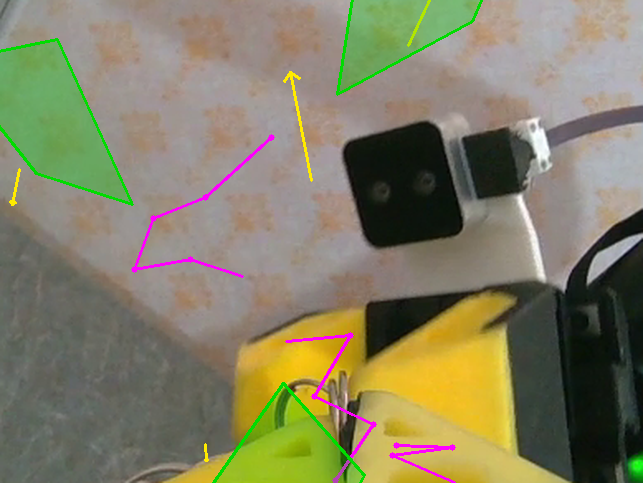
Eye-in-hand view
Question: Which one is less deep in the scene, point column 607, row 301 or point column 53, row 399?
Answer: point column 607, row 301

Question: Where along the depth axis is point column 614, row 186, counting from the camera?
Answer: 24.7 inches

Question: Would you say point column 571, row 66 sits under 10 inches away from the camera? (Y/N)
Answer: N

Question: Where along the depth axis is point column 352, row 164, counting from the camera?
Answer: 9.1 inches

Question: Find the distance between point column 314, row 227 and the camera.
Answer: 27.5 inches

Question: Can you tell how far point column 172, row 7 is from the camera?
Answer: 25.0 inches

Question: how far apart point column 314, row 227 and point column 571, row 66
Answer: 11.9 inches

